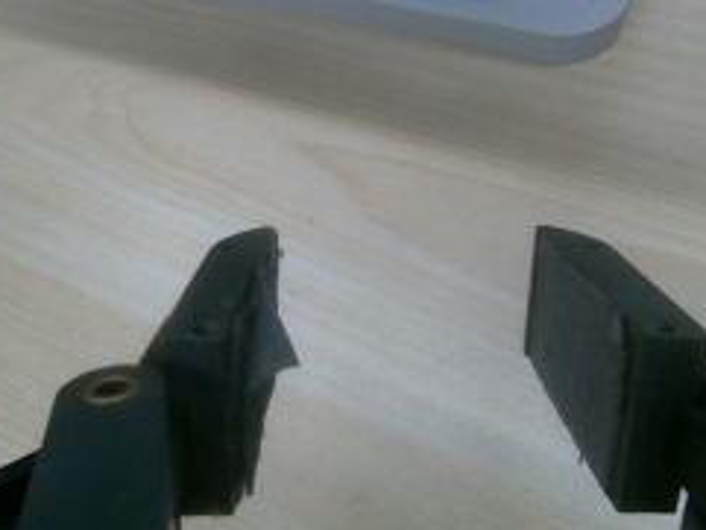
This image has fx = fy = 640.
The spot at pixel (194, 130) and the spot at pixel (435, 408) differ in depth, and the closer of them is the spot at pixel (435, 408).
Checking the spot at pixel (437, 92) against the spot at pixel (610, 317), the farther from the camera turns out to be the spot at pixel (437, 92).
The spot at pixel (101, 332) is at a depth of 17.9 cm.
The camera depth at the spot at pixel (481, 159) is 18.6 cm.
The distance separating the spot at pixel (194, 130) and the spot at pixel (610, 317) is roughly 16.2 cm.
In the real scene, the spot at pixel (481, 159) and the spot at pixel (101, 332) are separated by 12.0 cm, point to point.
